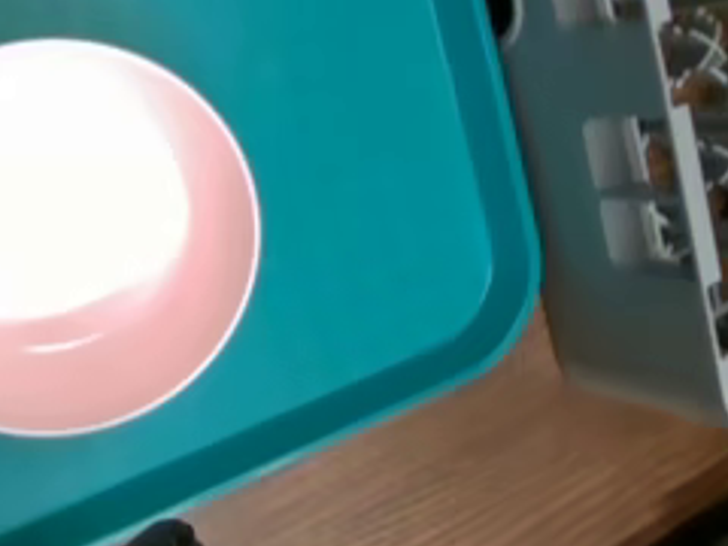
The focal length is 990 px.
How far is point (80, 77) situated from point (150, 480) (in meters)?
0.15

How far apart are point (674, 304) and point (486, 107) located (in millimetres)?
110

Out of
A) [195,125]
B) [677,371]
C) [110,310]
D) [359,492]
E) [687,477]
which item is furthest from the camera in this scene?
[687,477]

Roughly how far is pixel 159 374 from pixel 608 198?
17.9 centimetres

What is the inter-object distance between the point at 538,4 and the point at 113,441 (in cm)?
22.6

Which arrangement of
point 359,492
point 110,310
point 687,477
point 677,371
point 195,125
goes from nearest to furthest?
point 195,125 < point 110,310 < point 677,371 < point 359,492 < point 687,477

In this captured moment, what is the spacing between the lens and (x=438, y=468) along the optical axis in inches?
16.95

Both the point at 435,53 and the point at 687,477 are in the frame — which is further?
the point at 687,477

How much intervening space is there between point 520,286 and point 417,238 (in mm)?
50

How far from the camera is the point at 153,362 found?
33.4 cm

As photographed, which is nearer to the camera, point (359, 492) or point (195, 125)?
point (195, 125)

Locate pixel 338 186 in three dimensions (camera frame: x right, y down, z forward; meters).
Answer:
(-0.009, -0.034, 0.390)

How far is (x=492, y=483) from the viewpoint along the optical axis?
0.44m

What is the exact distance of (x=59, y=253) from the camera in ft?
1.14

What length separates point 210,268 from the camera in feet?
1.12

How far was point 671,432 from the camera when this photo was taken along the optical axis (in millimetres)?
481

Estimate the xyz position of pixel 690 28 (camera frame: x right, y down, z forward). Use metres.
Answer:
(0.148, -0.111, 0.429)

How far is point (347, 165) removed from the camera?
0.39m

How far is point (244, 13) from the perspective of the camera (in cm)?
36.6

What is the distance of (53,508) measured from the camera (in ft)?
1.19

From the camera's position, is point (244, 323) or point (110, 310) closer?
point (110, 310)

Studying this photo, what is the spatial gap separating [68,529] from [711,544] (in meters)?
0.30

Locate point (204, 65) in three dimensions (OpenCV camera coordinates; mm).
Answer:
(-57, -76, 362)
